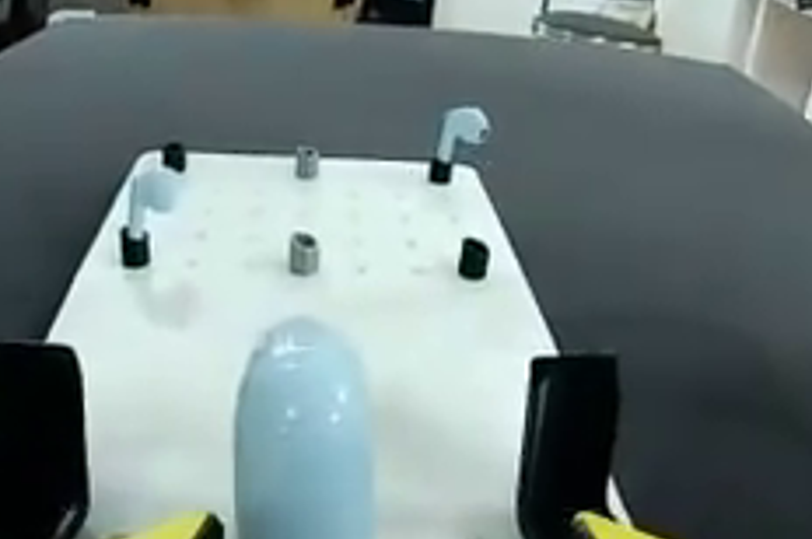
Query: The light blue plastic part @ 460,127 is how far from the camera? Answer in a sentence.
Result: Relative to the camera, the light blue plastic part @ 460,127 sits at a depth of 32.3 cm.
